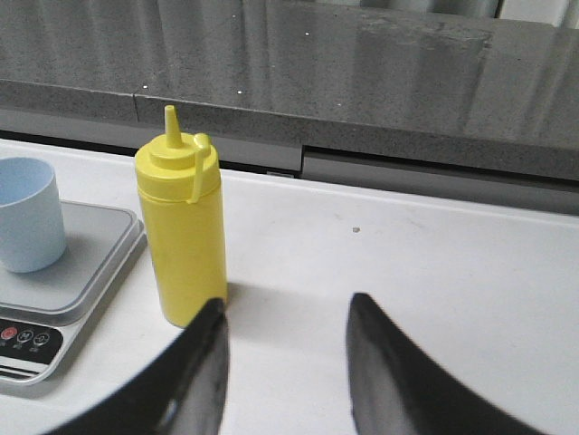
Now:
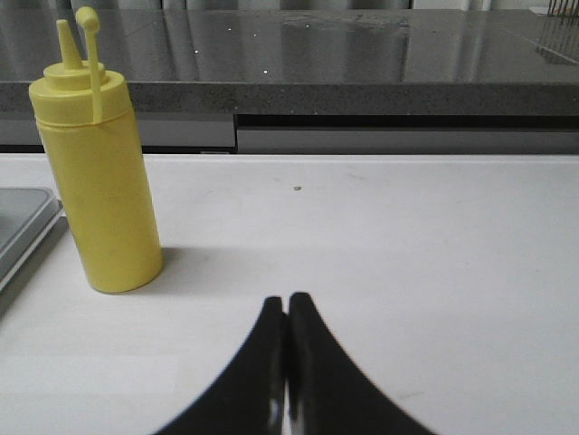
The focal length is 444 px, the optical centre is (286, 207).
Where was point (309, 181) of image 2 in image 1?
[369, 223]
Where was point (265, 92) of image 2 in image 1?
[337, 130]
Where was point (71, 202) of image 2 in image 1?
[159, 254]
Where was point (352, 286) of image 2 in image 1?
hidden
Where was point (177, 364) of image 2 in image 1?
[236, 414]
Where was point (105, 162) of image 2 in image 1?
[192, 228]
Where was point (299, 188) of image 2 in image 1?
[358, 229]
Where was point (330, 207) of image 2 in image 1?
[386, 258]
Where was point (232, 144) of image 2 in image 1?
[298, 168]
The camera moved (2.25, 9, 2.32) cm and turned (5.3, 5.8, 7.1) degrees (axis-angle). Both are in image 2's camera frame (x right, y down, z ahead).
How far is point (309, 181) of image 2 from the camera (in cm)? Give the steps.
In image 1: (369, 223)
Lens distortion: small
With the camera's turn undone = (369, 223) rotated by (-5.3, -5.8, -7.1) degrees = (328, 256)
Disparity in y = 256 - 181 = 75 px
Pixels from centre = 256 - 207 = 49 px
Depth = (focal length * move down - pixels from centre * move ahead) / disparity = (444 * 9 - 49 * 2.32) / 75 = (3996 - 113.68) / 75 = 3882.32 / 75 = 51.8 cm
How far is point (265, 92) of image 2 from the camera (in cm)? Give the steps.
In image 1: (337, 130)
Lens distortion: small
With the camera's turn undone = (337, 130) rotated by (-5.3, -5.8, -7.1) degrees = (284, 169)
Disparity in y = 169 - 92 = 77 px
Pixels from centre = 169 - 207 = -38 px
Depth = (focal length * move down - pixels from centre * move ahead) / disparity = (444 * 9 - (-38) * 2.32) / 77 = (3996 - (-88.16)) / 77 = 4084.16 / 77 = 53.0 cm
